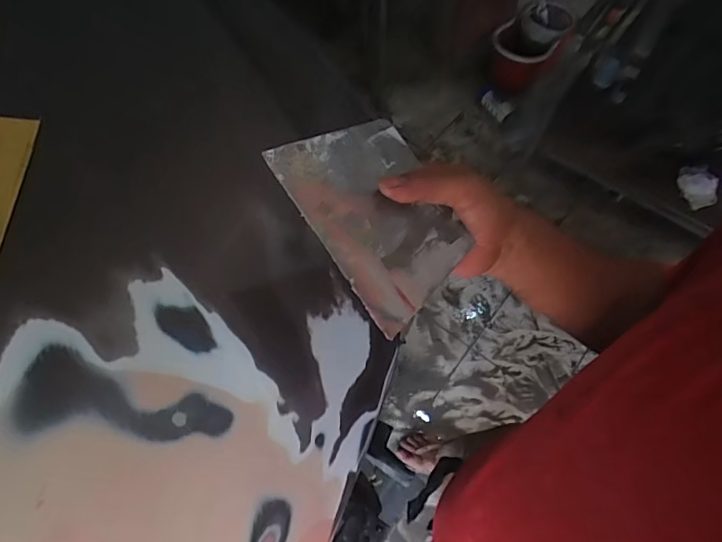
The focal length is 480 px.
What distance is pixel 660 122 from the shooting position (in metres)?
1.53

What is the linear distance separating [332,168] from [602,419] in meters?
0.23

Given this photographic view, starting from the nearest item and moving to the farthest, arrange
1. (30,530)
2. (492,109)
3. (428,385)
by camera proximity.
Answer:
1. (30,530)
2. (428,385)
3. (492,109)

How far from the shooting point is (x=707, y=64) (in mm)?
1407

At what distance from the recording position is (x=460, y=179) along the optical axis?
338 millimetres

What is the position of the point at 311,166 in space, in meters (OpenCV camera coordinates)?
(-0.034, -0.070, 0.324)

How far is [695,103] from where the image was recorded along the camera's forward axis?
58.81 inches

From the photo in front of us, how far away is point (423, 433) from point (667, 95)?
4.160 feet

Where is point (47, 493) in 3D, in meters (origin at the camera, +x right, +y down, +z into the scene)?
(-0.211, 0.150, 0.323)

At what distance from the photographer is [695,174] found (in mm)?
1894

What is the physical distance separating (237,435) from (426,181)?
0.783 feet

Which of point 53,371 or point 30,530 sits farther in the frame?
point 53,371

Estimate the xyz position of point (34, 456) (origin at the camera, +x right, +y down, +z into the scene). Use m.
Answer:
(-0.222, 0.126, 0.327)

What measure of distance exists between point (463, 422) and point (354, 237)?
1327mm

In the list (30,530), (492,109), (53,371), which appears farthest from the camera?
(492,109)

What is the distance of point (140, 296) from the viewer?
386 millimetres

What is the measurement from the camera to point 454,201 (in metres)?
0.34

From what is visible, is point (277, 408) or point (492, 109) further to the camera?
point (492, 109)

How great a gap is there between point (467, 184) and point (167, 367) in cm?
26.3

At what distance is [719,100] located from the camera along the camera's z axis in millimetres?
1499

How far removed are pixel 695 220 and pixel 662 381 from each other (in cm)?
194.9

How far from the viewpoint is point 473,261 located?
1.226 feet

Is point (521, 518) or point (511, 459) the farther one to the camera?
point (511, 459)
